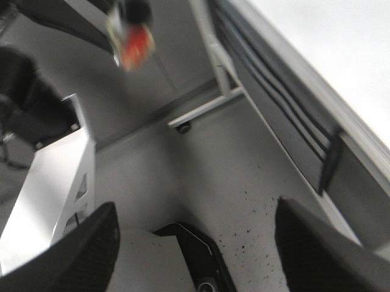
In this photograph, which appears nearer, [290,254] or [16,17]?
[290,254]

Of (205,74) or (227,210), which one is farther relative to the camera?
(205,74)

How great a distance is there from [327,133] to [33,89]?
1.417ft

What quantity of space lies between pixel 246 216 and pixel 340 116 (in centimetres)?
85.2

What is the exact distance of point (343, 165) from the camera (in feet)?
1.54

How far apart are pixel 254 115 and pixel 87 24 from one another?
3.747 ft

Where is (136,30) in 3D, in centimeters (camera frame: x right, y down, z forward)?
(-3.4, -6.1, 16.7)

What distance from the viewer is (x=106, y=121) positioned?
1.29 m

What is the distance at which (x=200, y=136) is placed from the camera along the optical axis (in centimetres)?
132.3

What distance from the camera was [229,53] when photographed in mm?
782

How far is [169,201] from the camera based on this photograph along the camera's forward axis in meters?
1.22

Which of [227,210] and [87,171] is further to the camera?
[227,210]

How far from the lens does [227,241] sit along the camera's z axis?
107.6cm

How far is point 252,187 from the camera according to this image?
114.5 cm

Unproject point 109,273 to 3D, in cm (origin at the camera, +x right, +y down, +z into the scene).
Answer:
(-3.1, 4.7, 10.6)

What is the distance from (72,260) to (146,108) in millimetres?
1260

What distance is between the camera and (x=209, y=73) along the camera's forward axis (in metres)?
1.26

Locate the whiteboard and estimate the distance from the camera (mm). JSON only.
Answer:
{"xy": [340, 49], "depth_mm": 302}
